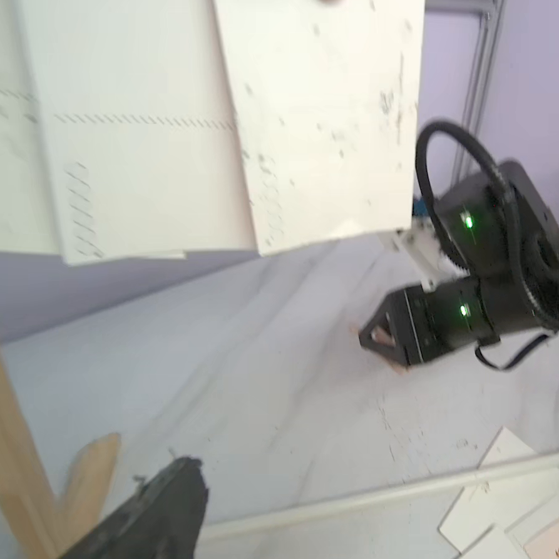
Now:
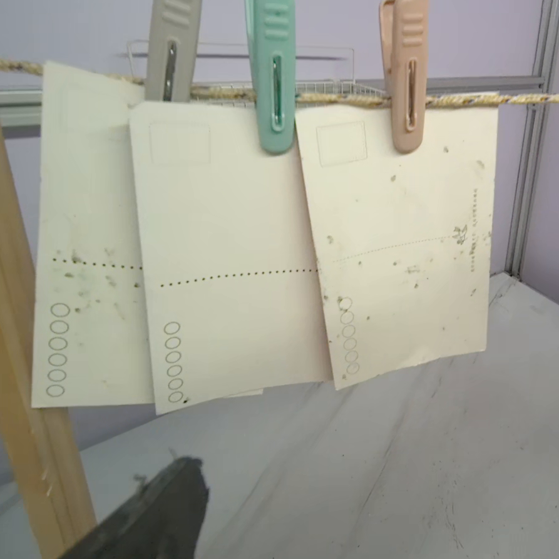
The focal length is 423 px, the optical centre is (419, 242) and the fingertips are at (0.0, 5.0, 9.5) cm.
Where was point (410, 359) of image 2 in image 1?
[336, 231]
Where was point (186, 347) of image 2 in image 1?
[95, 194]
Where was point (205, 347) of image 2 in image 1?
[116, 198]
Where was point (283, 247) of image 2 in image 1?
[198, 95]
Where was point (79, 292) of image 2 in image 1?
out of view
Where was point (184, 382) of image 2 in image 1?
[96, 234]
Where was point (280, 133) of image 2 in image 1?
out of view
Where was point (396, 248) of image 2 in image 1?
[319, 109]
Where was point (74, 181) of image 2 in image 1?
out of view
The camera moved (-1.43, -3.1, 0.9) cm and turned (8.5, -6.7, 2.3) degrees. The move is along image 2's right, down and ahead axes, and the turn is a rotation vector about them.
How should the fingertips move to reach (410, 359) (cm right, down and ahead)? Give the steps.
In image 1: (336, 231)
Lens distortion: small, but non-square pixels can throw off triangulation
Depth ≈ 24.5 cm
Right of the camera ≈ -0.5 cm
Down from the camera ≈ 6.4 cm
From the fingertips = (right, down, depth) - fingertips = (-0.5, 6.4, 24.5) - (0.0, 5.0, 9.5) = (-0.5, 1.4, 15.0) cm
Between the fingers? no
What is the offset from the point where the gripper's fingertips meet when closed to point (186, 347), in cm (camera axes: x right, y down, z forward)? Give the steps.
In image 1: (95, 194)
Lens distortion: small, but non-square pixels can throw off triangulation
Depth ≈ 19.5 cm
Right of the camera ≈ -10.7 cm
Down from the camera ≈ 4.5 cm
From the fingertips = (right, down, depth) - fingertips = (-10.7, 4.5, 19.5) - (0.0, 5.0, 9.5) = (-10.7, -0.5, 10.0) cm
Between the fingers? no
